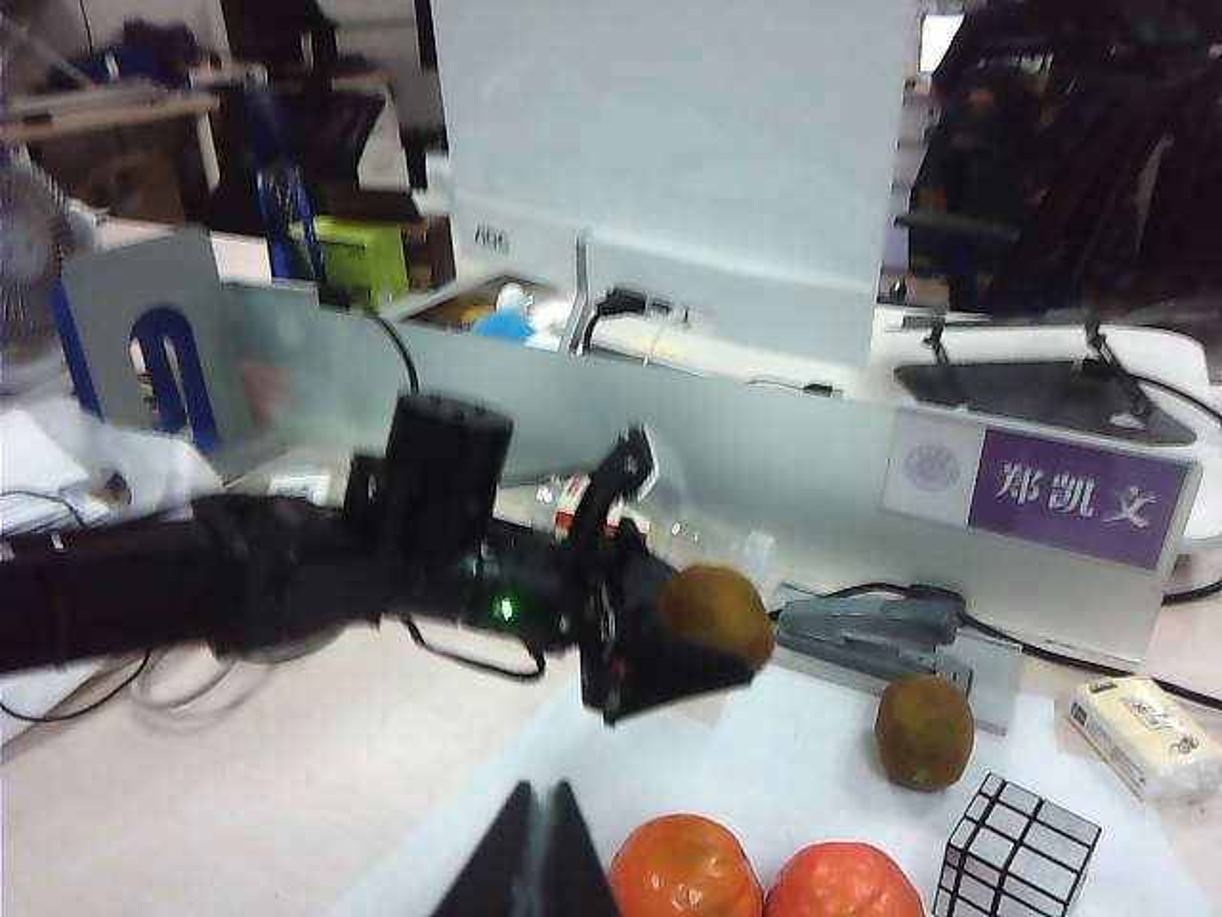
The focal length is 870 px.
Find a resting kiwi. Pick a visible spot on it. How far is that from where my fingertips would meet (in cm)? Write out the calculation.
Where the fingertips would meet: at (540, 793), depth ≈ 9.6 cm
Resting kiwi: at (927, 730), depth ≈ 51.2 cm
Ahead = object depth - fingertip depth = 51.2 - 9.6 = 41.6 cm
Right of the fingertips ≈ 18.8 cm
Down from the fingertips ≈ 12.4 cm
Distance = sqrt(ahead^2 + right^2 + down^2) = sqrt(41.6^2 + 18.8^2 + 12.4^2) = 47.3 cm
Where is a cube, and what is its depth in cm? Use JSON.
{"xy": [1016, 845], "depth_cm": 43.0}
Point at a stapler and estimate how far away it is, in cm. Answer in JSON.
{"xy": [888, 640], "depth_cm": 60.5}
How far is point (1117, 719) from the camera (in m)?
0.539
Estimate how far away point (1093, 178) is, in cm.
134.8
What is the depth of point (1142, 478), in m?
0.556
